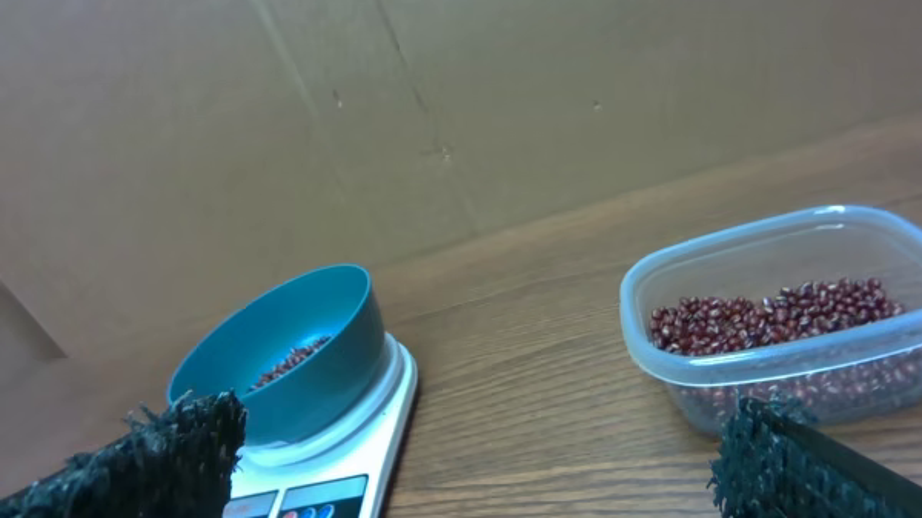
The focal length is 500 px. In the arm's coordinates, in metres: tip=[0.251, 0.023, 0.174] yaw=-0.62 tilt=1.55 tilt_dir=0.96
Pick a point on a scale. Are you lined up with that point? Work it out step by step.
Scale: at (318, 477)
Going straight down, the gripper lands: below the picture
Offset right in the picture ≈ -0.192 m
Offset up in the picture ≈ 0.166 m
Picture right, in the arm's axes = (cos(yaw), sin(yaw)) = (cos(-0.62), sin(-0.62)) = (0.814, -0.581)
Picture up, in the arm's axes = (-sin(yaw), cos(yaw)) = (0.581, 0.814)
Move = offset right · picture right + offset up · picture up = -0.192 · (0.814, -0.581) + 0.166 · (0.581, 0.814) = (-0.060, 0.247) m
Goal = tip + move = (0.251, 0.023) + (-0.060, 0.247) = (0.191, 0.270) m
Length of the move = √((-0.060)² + 0.247²) = 0.254 m
Lined up (within 0.02 m)? 0.254 ≥ 0.02, so no
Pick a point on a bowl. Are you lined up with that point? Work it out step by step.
Bowl: at (858, 371)
Going straight down, the gripper lands: below the picture
Offset right in the picture ≈ 0.133 m
Offset up in the picture ≈ 0.116 m
Picture right, in the arm's axes = (cos(yaw), sin(yaw)) = (cos(-0.62), sin(-0.62)) = (0.814, -0.581)
Picture up, in the arm's axes = (-sin(yaw), cos(yaw)) = (0.581, 0.814)
Move = offset right · picture right + offset up · picture up = 0.133 · (0.814, -0.581) + 0.116 · (0.581, 0.814) = (0.176, 0.017) m
Goal = tip + move = (0.251, 0.023) + (0.176, 0.017) = (0.427, 0.040) m
Length of the move = √(0.176² + 0.017²) = 0.177 m
Lined up (within 0.02 m)? 0.177 ≥ 0.02, so no
